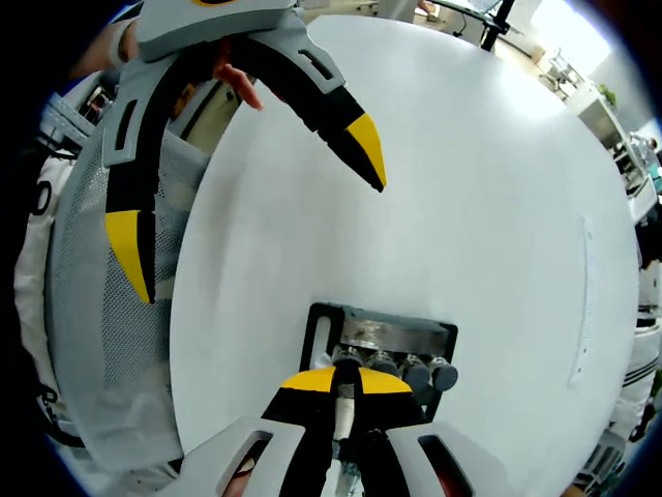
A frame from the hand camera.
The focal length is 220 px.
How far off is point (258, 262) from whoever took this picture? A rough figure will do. 19 cm
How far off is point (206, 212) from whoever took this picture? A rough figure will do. 20 cm
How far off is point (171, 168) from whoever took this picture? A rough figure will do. 18 cm
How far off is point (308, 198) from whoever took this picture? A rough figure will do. 20 cm
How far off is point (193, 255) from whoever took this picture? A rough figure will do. 19 cm
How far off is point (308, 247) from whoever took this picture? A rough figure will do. 19 cm
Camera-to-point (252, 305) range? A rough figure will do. 18 cm
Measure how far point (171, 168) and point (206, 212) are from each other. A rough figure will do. 8 cm
